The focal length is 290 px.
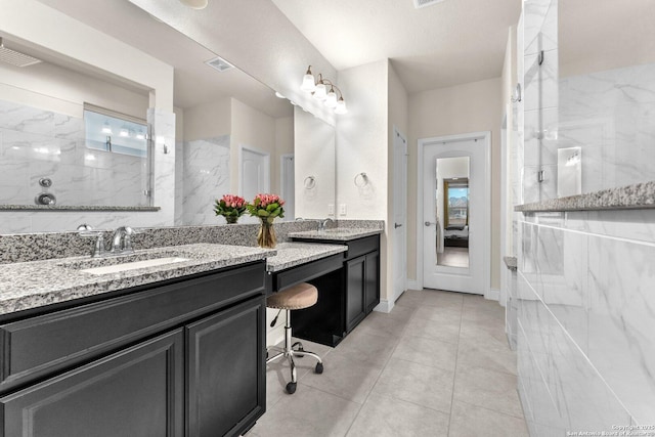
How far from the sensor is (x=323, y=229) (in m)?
3.02

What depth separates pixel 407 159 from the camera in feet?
13.2

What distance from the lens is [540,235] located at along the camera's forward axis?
115 cm

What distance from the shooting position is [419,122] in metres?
4.00

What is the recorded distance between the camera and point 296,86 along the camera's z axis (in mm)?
2725

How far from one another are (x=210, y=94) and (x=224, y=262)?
3.98 ft

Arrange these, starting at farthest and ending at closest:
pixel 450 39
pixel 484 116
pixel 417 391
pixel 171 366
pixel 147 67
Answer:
pixel 484 116, pixel 450 39, pixel 417 391, pixel 147 67, pixel 171 366

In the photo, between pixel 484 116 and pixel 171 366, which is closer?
pixel 171 366

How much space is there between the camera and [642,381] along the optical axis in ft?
1.50

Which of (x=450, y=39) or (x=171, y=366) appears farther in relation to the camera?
(x=450, y=39)

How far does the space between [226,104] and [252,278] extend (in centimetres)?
126

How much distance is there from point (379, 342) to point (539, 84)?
2.11 m

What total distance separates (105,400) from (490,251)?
386cm

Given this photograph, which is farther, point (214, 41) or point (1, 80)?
point (214, 41)

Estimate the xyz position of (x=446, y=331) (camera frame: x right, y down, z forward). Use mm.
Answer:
(1089, 1028, 2641)

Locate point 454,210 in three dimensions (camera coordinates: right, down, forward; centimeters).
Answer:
(170, -11, 385)

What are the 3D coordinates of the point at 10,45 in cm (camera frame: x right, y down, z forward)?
(-115, -63, 105)

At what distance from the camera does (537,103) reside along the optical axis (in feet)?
5.38

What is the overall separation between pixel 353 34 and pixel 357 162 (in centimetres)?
123

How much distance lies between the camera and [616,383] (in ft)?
1.77

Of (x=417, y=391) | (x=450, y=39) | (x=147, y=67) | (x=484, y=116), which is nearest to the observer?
(x=147, y=67)

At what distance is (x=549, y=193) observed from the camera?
1.53 m

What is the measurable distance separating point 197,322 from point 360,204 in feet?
7.90
